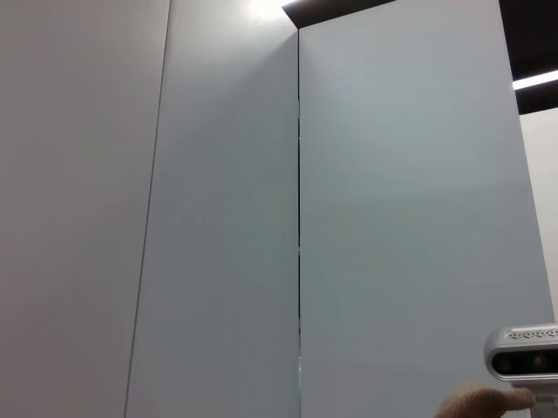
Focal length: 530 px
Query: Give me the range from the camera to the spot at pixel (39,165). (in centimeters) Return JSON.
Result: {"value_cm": 52.6}
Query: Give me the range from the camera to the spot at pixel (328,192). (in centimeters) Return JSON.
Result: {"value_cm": 107.5}
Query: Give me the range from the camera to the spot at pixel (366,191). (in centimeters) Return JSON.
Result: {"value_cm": 103.0}
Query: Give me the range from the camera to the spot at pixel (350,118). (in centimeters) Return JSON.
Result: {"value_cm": 110.1}
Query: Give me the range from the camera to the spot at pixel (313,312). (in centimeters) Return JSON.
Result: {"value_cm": 100.9}
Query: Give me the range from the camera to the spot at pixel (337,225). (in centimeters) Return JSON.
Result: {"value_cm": 104.0}
